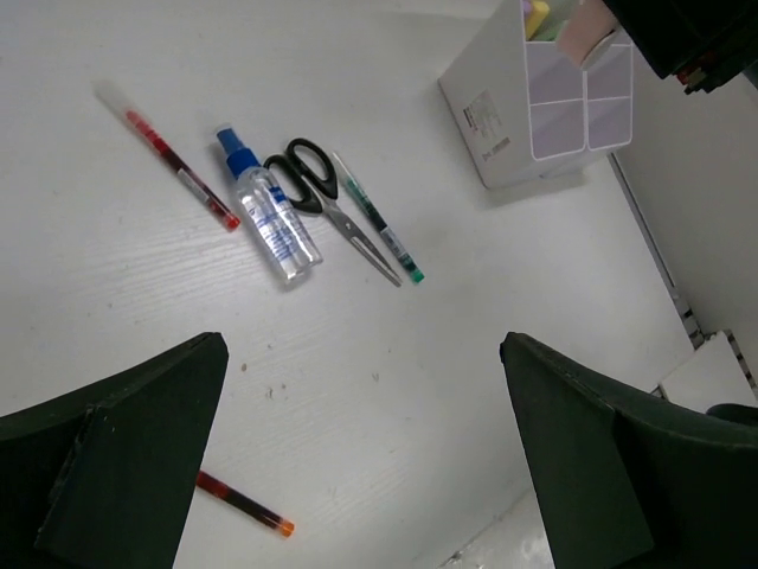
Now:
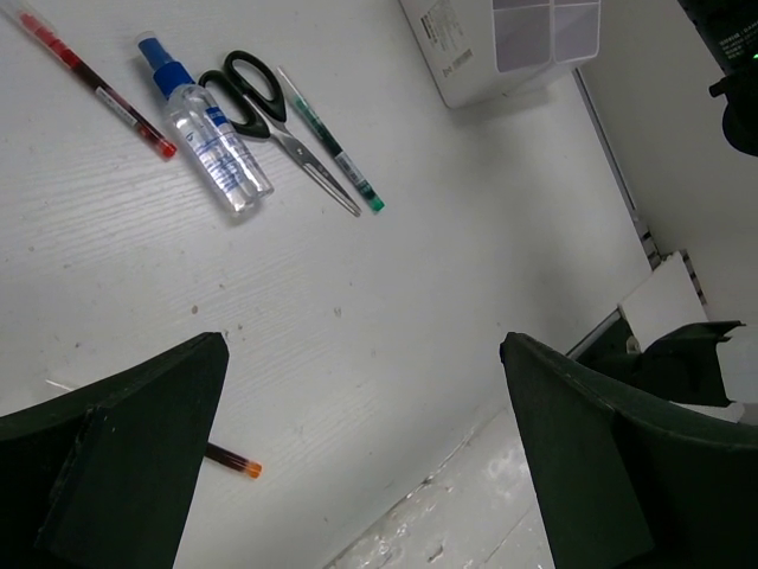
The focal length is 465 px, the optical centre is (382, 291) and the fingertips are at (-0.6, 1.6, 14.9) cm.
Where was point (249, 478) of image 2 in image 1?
[281, 536]
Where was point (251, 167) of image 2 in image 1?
[304, 239]
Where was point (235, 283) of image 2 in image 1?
[282, 345]
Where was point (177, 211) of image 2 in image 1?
[235, 276]
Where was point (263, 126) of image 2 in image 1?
[317, 202]
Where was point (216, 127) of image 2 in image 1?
[276, 204]
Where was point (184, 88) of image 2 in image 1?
[251, 170]
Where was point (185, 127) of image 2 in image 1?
[249, 203]
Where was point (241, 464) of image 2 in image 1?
[274, 521]
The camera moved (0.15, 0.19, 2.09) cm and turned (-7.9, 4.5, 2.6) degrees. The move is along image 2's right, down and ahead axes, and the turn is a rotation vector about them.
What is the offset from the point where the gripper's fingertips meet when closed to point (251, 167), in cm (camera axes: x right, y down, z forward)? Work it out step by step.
Same point in image 1: (304, 239)
Lens distortion: small
With the camera's turn undone = (304, 239) rotated by (7.9, -4.5, -2.6) degrees = (259, 176)
Disparity in y = 176 − 167 = 9 px, too small to triangulate
Depth by eye ≈ 32.3 cm
Right of the camera = (x − centre x) × depth / focal length = (251 − 382) × 32.3 / 465 = -9.1 cm
Down from the camera = (y − centre y) × depth / focal length = (167 − 291) × 32.3 / 465 = -8.6 cm
Offset = (right, down, depth) − fingertips = (-9.1, -8.6, 32.3) − (-0.6, 1.6, 14.9) = (-8.5, -10.2, 17.4) cm
Between the fingers? no
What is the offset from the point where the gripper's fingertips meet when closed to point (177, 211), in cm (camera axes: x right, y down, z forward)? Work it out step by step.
Same point in image 1: (235, 276)
Lens distortion: small, but the point shifts too little to triangulate reliably
Depth by eye ≈ 31.7 cm
Right of the camera = (x − centre x) × depth / focal length = (177 − 382) × 31.7 / 465 = -14.0 cm
Down from the camera = (y − centre y) × depth / focal length = (211 − 291) × 31.7 / 465 = -5.5 cm
Offset = (right, down, depth) − fingertips = (-14.0, -5.5, 31.7) − (-0.6, 1.6, 14.9) = (-13.4, -7.1, 16.8) cm
Between the fingers? no
